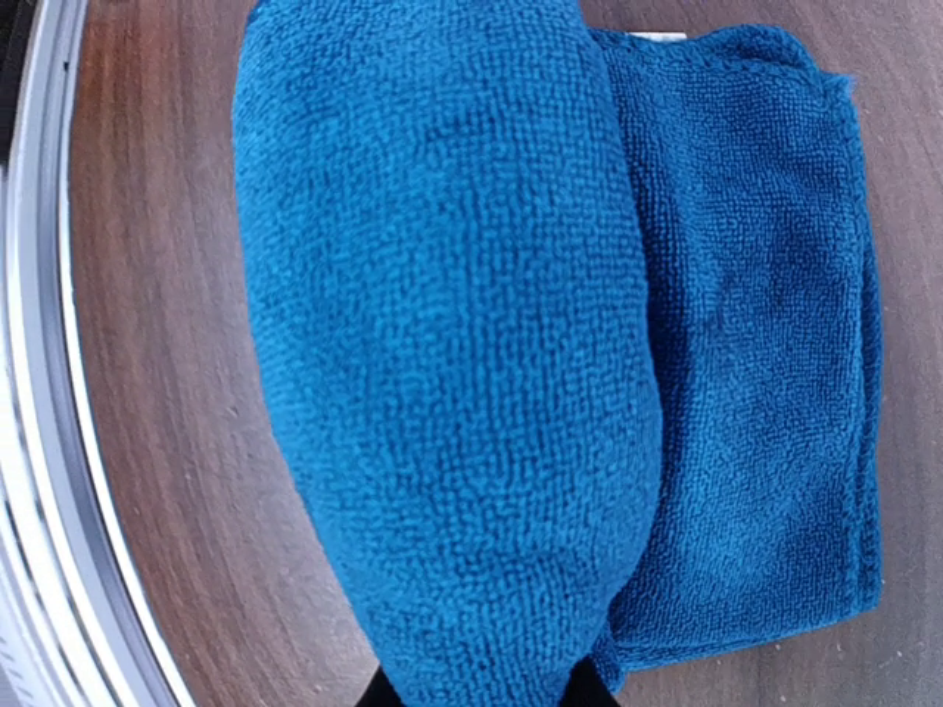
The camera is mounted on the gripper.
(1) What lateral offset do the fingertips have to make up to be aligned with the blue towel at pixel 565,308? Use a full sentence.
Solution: I need to move sideways to line up with the blue towel at pixel 565,308, and the move is 0.3 inches right.
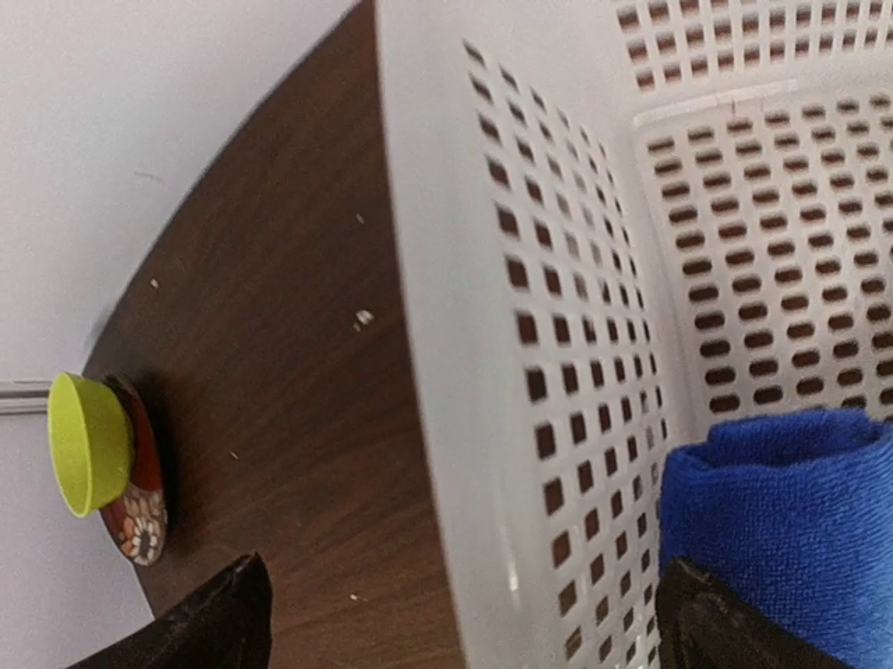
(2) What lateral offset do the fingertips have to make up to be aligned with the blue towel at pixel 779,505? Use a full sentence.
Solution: I need to move sideways to line up with the blue towel, and the move is 2.5 inches right.
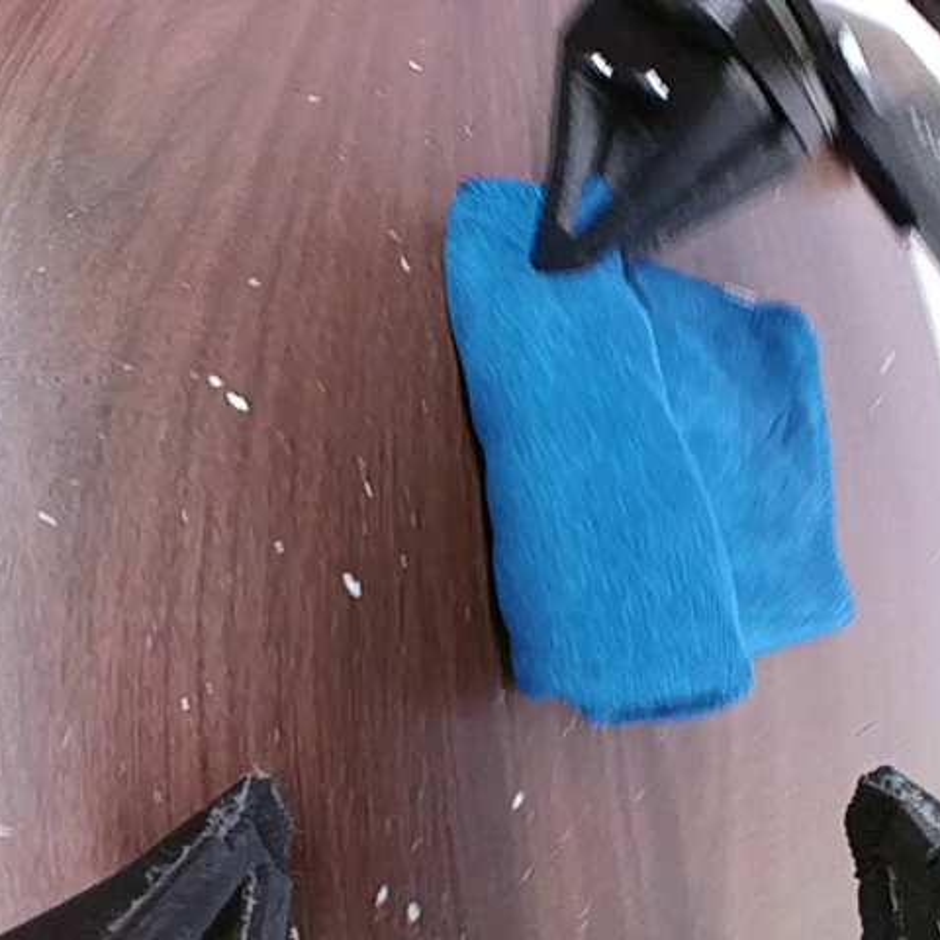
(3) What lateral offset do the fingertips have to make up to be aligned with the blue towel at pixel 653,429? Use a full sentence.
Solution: I need to move sideways to line up with the blue towel, and the move is 0.7 inches right.
